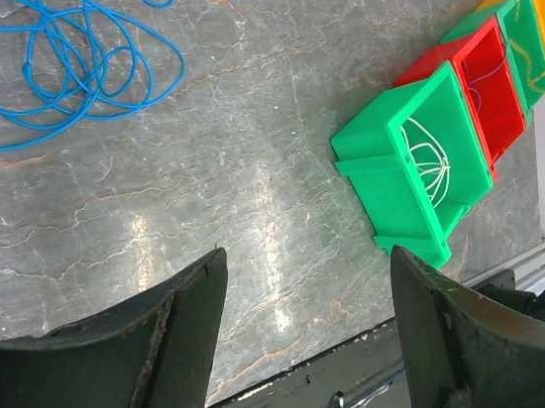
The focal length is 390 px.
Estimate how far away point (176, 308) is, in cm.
9.4
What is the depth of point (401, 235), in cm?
37.1
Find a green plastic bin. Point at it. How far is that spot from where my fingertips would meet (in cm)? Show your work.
Where the fingertips would meet: at (307, 259), depth ≈ 14.9 cm
Green plastic bin: at (370, 146), depth ≈ 32.3 cm
Ahead = object depth - fingertip depth = 32.3 - 14.9 = 17.4 cm
Right of the fingertips ≈ 5.0 cm
Down from the fingertips ≈ -7.2 cm
Distance = √(ahead² + right² + down²) = √(17.4² + 5.0² + (-7.2)²) = 19.5 cm
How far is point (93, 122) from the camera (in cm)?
23.1
